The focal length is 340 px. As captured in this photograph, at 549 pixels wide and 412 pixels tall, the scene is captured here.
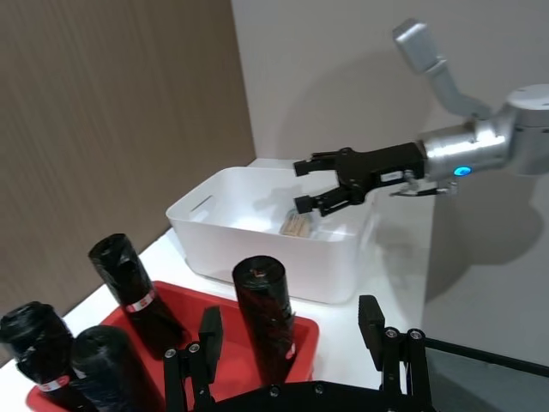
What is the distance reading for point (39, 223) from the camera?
1.530ft

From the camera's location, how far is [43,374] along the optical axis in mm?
276

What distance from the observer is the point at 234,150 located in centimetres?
90.3

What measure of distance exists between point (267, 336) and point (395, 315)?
21.5 centimetres

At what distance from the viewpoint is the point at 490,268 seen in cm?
92.1

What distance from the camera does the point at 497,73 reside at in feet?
2.25

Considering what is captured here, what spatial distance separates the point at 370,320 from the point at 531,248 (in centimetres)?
91.8

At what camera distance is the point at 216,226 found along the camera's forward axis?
0.46m

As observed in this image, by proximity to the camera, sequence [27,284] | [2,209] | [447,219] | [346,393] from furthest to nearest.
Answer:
[447,219], [27,284], [2,209], [346,393]

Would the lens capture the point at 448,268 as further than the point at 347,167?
Yes

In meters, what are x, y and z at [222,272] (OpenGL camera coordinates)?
(-0.083, -0.108, -0.520)

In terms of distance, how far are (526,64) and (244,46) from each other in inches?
24.46

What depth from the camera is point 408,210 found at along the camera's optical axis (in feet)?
2.15

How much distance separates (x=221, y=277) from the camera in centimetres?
53.1

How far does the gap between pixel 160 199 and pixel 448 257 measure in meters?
0.79

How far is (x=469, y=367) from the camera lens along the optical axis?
3.564 ft

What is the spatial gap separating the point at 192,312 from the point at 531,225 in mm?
840

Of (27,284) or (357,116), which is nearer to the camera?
(27,284)

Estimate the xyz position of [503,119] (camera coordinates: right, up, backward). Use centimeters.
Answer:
(23.0, 8.3, -33.8)

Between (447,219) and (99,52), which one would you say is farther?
(447,219)

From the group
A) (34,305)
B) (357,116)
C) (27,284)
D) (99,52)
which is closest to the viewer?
(34,305)

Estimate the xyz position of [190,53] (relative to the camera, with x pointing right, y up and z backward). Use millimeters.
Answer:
(-180, 313, -709)

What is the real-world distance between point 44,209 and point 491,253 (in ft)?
3.31
